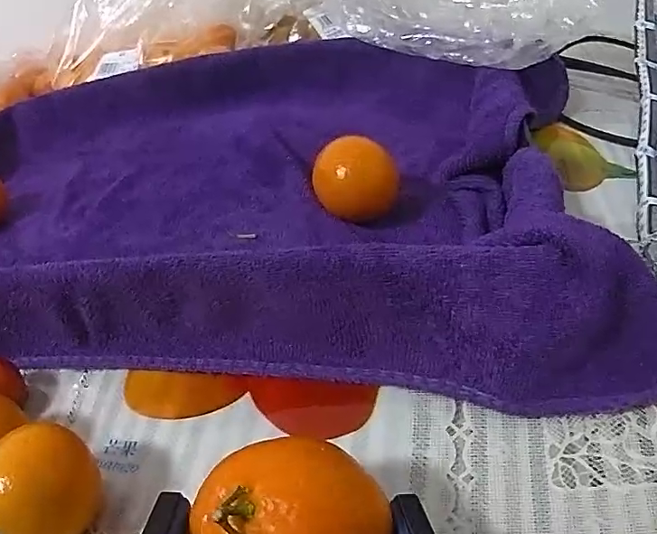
farther from camera: the spot at 619,218 or the spot at 51,495? Answer: the spot at 619,218
farther from camera: the spot at 345,342 or the spot at 635,235? Answer: the spot at 635,235
farther from camera: the spot at 636,243 or the spot at 443,401? Answer: the spot at 636,243
camera to the spot at 142,313 distance pls
[centimeters] Answer: 16 centimeters
what is distance between the spot at 636,243 and the spot at 51,495
[centimeters] Answer: 21 centimeters
How far would I have to move to get from the spot at 635,235 to the spot at 443,401 in a straight line? [centimeters] Answer: 11 centimeters
